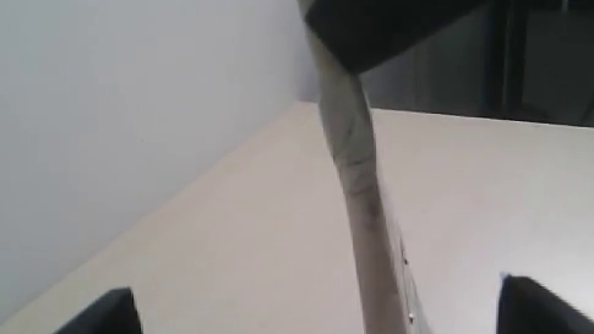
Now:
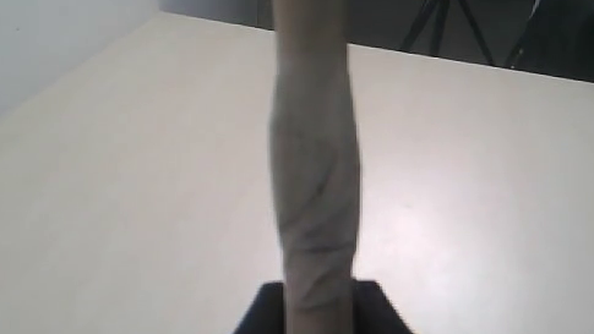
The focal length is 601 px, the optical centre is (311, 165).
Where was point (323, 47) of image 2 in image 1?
moved
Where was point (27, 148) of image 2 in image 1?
[147, 255]
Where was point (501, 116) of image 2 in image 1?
out of view
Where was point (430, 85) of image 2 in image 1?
[577, 164]
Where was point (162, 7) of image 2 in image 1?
[299, 98]
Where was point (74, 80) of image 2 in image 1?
[204, 180]
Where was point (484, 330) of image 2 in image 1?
out of view
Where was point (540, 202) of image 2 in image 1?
out of view
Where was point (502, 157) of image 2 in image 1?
out of view
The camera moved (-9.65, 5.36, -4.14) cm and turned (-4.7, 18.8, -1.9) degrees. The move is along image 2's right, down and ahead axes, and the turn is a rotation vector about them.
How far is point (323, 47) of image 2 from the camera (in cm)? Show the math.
Same point in image 1: it moved, so can't triangulate
Depth ≈ 8.1 cm
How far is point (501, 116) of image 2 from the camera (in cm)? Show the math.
Same point in image 1: out of view, so can't triangulate
Depth ≈ 76.3 cm
